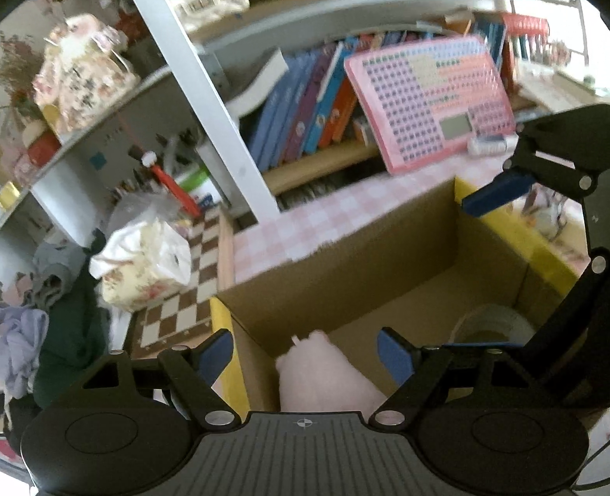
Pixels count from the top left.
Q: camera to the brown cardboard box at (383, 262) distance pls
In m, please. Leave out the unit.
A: 0.253
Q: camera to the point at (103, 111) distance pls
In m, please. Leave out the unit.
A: 0.309
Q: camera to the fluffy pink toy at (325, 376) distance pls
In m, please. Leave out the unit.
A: 0.194
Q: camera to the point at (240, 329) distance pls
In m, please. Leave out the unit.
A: 0.237
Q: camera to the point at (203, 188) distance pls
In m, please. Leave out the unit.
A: 0.504
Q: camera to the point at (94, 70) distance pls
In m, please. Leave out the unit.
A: 0.269
